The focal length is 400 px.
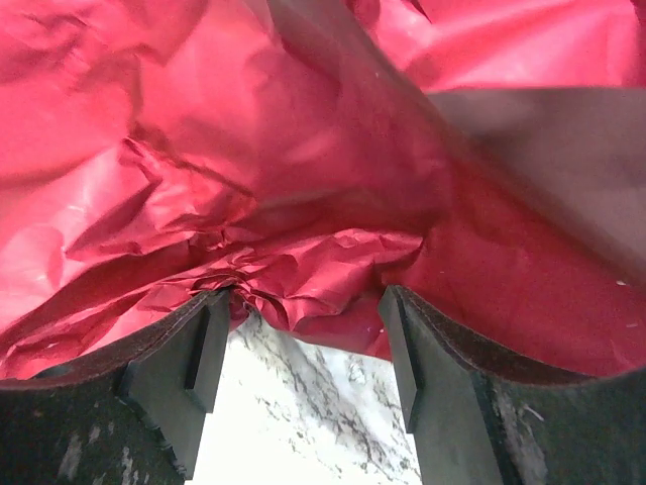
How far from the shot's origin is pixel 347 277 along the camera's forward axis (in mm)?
139

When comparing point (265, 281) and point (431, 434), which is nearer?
point (431, 434)

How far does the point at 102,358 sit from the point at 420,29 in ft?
0.439

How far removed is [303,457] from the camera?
0.561 feet

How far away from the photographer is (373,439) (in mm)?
164

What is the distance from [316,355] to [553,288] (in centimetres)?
9.4

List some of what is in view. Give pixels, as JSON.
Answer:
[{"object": "maroon sheet", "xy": [304, 152]}]

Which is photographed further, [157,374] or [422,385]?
[422,385]

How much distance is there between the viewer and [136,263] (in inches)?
5.67

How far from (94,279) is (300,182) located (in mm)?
83

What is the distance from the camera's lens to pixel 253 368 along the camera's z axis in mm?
174

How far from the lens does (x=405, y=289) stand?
0.135 m

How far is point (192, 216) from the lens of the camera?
0.140 metres

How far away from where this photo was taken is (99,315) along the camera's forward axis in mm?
147

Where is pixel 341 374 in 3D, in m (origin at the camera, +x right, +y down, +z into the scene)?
(0.006, 0.054, 0.165)

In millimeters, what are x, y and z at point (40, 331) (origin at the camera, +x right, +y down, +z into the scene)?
(-105, 32, 144)
